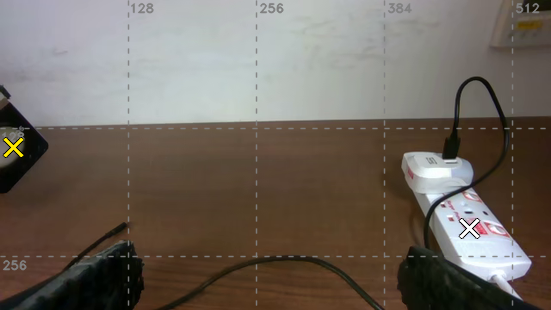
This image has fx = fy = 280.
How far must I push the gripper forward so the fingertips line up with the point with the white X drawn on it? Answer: about 15.8 centimetres
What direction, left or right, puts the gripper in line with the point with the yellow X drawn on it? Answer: left
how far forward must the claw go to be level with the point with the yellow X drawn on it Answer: about 18.7 centimetres
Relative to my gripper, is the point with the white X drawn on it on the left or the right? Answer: right
